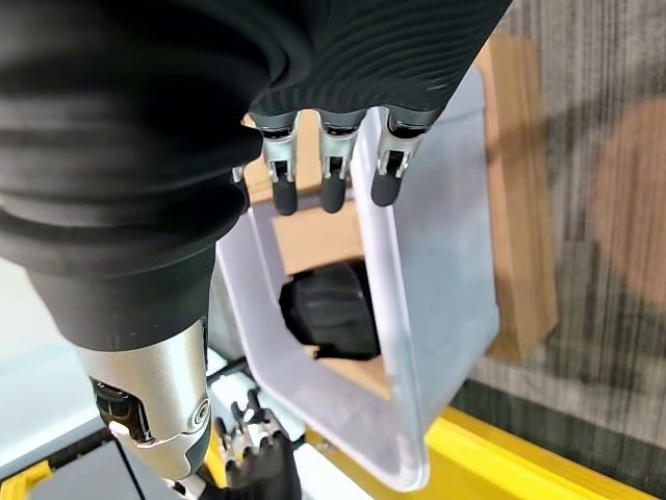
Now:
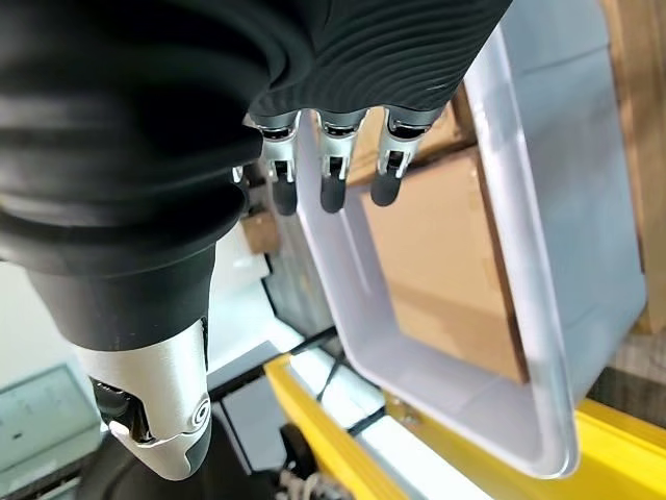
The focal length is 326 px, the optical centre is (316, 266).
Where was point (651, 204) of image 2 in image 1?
[516, 247]
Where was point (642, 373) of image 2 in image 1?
[522, 394]
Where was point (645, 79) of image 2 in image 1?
[510, 140]
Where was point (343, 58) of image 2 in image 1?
on the gripper
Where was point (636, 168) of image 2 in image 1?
[502, 215]
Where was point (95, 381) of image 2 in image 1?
on the gripper
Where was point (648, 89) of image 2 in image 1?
[512, 148]
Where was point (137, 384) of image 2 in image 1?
on the gripper
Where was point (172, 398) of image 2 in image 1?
on the gripper
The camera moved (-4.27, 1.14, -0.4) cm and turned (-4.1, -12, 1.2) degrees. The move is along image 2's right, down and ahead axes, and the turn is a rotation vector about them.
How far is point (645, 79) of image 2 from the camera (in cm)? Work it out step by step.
In image 1: (510, 140)
Lens distortion: too large to triangulate
Depth ≈ 40.1 cm
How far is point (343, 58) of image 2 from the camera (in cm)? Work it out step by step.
In image 1: it moves with the camera, so can't triangulate
Depth ≈ 7.4 cm
